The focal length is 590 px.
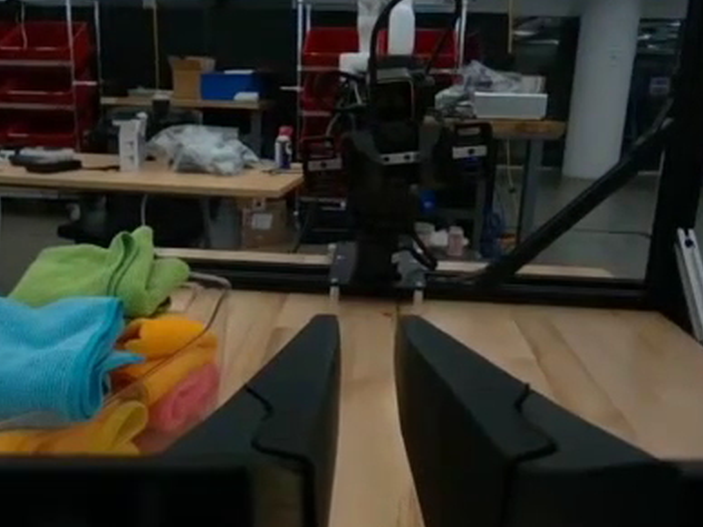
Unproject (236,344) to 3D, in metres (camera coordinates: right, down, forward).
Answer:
(-0.121, 0.085, 0.610)

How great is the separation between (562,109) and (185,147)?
3.619 meters

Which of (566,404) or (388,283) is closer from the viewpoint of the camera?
(566,404)

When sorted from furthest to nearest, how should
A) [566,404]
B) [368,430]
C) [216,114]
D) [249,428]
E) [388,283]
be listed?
[216,114] → [388,283] → [566,404] → [368,430] → [249,428]

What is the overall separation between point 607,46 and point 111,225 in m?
3.941

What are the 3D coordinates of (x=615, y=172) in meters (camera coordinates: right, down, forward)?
(0.319, -0.110, 0.722)

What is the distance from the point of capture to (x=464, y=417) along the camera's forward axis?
0.233 ft

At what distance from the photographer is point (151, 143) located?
219.8 centimetres

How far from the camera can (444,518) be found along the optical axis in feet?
0.266

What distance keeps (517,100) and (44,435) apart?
2.332 metres

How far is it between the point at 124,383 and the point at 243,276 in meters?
0.408

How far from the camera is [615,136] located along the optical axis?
4687mm

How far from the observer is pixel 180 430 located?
1.445 feet

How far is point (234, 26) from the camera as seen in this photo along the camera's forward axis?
435.5 centimetres

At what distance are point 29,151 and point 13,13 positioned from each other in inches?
103.39

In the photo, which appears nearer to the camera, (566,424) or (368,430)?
(566,424)

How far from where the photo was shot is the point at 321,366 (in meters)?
0.082

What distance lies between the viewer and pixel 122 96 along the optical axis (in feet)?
13.738

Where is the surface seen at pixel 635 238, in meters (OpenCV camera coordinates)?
(1.781, -0.162, 3.767)

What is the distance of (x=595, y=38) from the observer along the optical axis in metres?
4.578

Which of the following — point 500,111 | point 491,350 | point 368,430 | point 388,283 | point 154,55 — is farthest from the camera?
point 154,55

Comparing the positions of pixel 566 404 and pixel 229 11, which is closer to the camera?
pixel 566 404

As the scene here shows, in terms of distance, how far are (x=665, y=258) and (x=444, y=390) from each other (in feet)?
2.473
